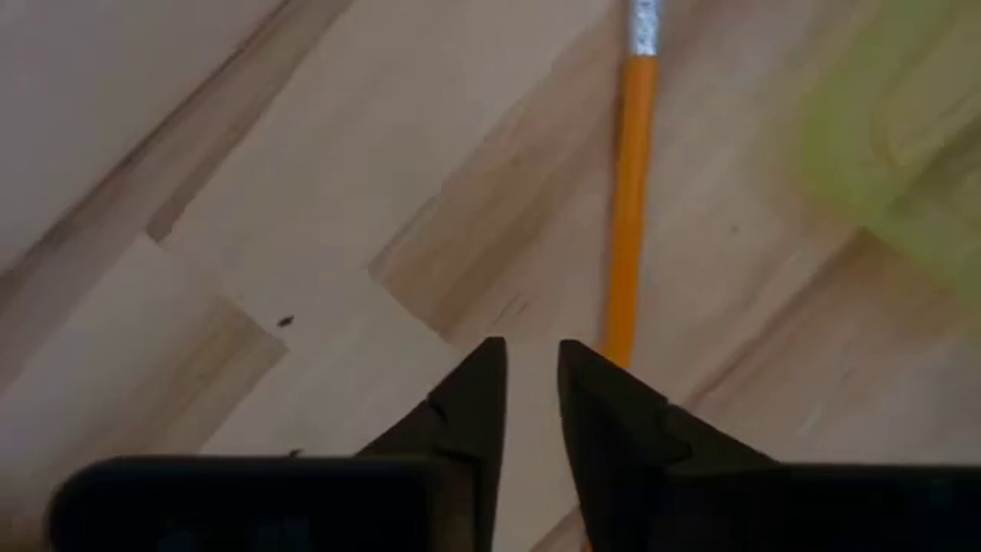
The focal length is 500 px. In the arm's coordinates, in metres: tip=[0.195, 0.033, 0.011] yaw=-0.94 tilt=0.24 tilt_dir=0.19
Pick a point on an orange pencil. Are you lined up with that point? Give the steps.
Orange pencil: pixel (641, 62)
Going straight down, the gripper lands at: (521, 338)
Offset right in the picture ≈ 0.028 m
Offset up in the picture ≈ 0.071 m
Picture right, in the arm's axes = (cos(yaw), sin(yaw)) = (cos(-0.94), sin(-0.94)) = (0.590, -0.808)
Picture up, in the arm's axes = (-sin(yaw), cos(yaw)) = (0.808, 0.590)
Move = offset right · picture right + offset up · picture up = 0.028 · (0.590, -0.808) + 0.071 · (0.808, 0.590) = (0.074, 0.019) m
New position = tip + move = (0.195, 0.033) + (0.074, 0.019) = (0.269, 0.052) m
Length of the move = √(0.074² + 0.019²) = 0.076 m
Lined up (within 0.02 m)? 0.076 ≥ 0.02, so no
